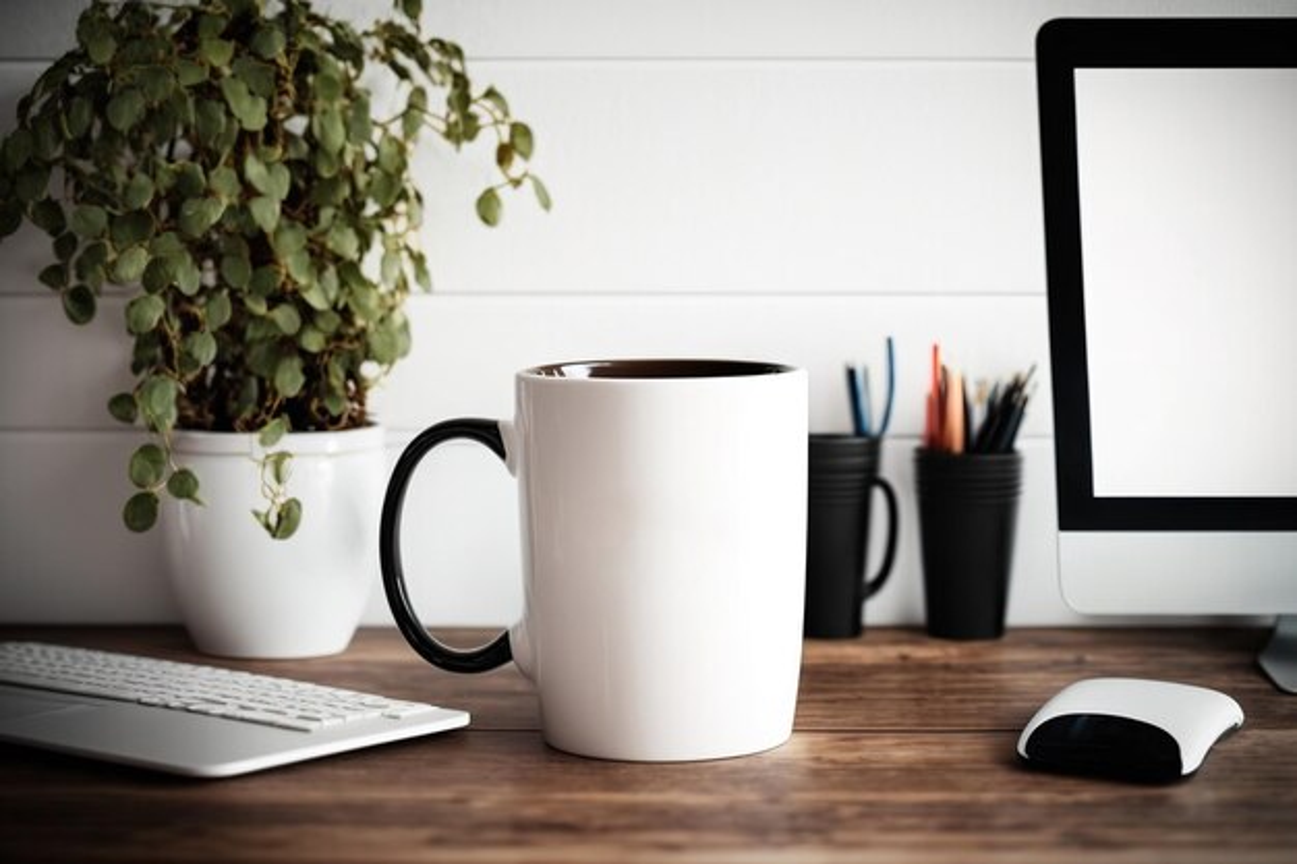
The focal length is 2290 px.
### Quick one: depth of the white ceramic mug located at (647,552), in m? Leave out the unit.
0.756

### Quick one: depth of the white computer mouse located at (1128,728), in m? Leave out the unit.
0.761

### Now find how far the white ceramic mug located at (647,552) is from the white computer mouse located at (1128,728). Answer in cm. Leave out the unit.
17.0

